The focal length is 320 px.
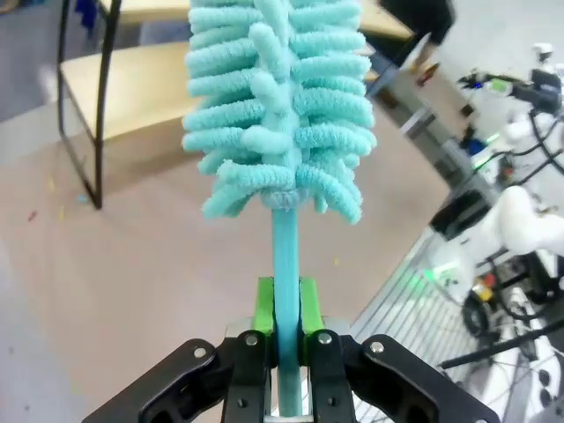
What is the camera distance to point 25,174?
430mm

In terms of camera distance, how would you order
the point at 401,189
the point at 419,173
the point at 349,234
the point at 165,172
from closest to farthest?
the point at 165,172, the point at 349,234, the point at 401,189, the point at 419,173

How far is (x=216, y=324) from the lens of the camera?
47.0 centimetres

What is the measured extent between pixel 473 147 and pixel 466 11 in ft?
5.652

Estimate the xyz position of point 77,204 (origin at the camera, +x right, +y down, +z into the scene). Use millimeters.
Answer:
(-341, -21, 458)

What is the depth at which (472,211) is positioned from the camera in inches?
85.25

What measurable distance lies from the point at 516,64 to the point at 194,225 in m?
3.289

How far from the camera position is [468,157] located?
1762 millimetres

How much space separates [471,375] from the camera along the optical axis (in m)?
0.821

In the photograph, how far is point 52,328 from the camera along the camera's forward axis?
13.74 inches

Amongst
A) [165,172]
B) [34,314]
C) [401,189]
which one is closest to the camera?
[34,314]

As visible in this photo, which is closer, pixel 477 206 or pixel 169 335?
pixel 169 335

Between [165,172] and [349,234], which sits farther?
[349,234]

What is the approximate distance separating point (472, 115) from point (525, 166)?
2.118 ft

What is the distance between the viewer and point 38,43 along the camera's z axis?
153.2cm

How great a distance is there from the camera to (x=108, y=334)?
15.27 inches

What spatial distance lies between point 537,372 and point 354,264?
1.008 meters

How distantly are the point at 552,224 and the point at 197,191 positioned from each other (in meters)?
0.933

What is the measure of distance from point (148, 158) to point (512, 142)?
78.73 inches

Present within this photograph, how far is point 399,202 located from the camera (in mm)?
861

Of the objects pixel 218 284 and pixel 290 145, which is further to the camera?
pixel 218 284

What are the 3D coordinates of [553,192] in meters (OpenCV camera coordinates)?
(2.466, -0.217, 2.149)

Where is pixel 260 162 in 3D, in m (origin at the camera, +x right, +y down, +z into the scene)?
(-0.008, -0.018, 0.108)
